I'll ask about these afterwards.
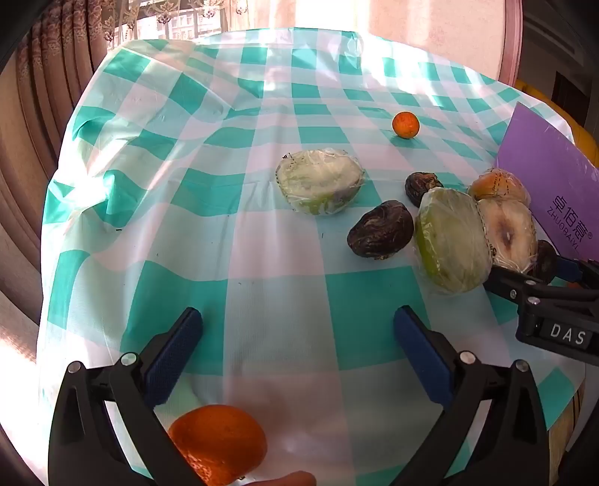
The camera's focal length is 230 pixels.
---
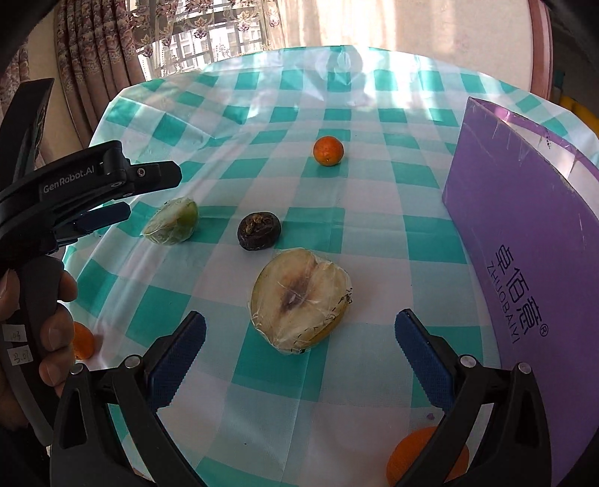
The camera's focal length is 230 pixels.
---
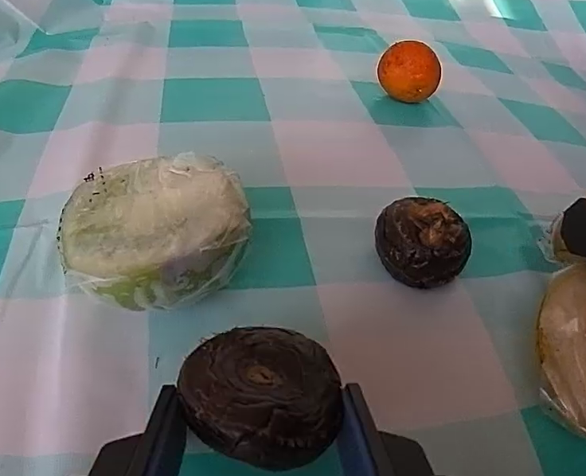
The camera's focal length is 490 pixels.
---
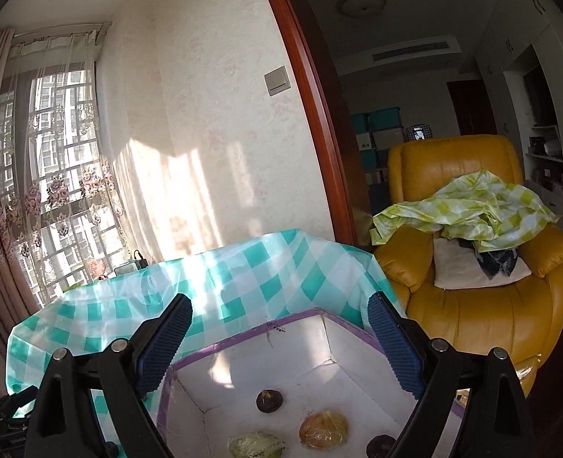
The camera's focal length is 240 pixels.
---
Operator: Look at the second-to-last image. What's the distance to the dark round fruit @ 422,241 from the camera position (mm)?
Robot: 162mm.
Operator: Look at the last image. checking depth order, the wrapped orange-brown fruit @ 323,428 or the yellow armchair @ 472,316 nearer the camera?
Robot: The wrapped orange-brown fruit.
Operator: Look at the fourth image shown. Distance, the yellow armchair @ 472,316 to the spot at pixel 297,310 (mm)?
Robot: 616mm.
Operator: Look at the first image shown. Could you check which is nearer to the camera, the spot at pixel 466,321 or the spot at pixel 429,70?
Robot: The spot at pixel 466,321.
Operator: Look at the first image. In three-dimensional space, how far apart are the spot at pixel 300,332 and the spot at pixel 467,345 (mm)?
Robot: 99mm.
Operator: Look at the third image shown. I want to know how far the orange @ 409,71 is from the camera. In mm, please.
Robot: 265mm.
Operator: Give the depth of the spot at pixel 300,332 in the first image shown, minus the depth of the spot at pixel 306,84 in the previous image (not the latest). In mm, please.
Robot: -176mm.
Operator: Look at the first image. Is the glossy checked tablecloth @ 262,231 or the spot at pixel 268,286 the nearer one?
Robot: The spot at pixel 268,286.
